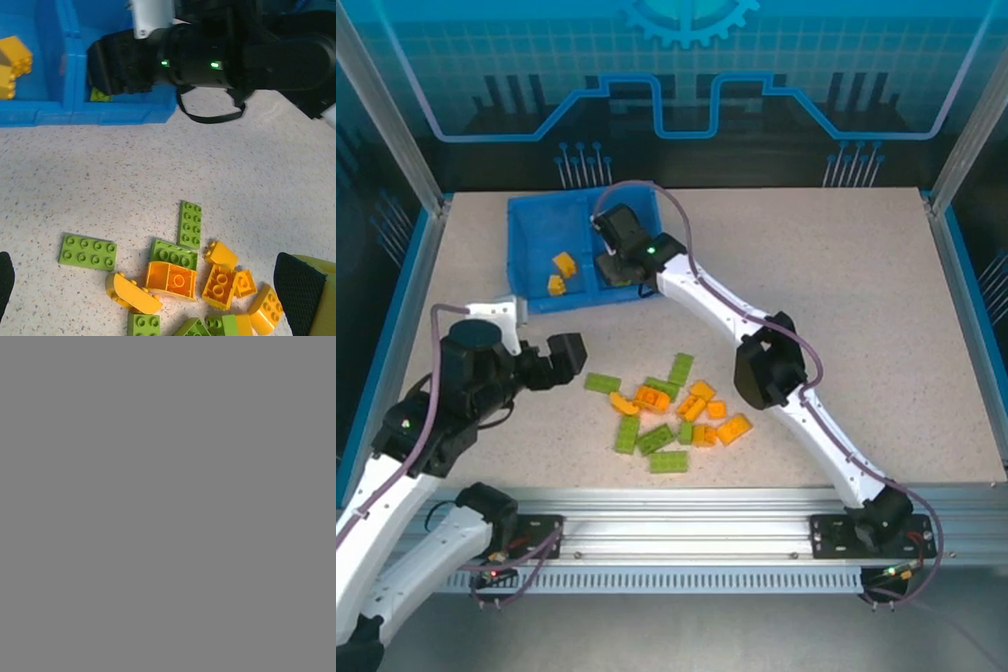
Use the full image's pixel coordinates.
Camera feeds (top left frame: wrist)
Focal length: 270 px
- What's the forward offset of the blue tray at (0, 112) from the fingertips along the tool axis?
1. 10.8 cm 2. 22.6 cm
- 2. 22.6 cm
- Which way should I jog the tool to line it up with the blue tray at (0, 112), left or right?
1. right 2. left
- 2. left
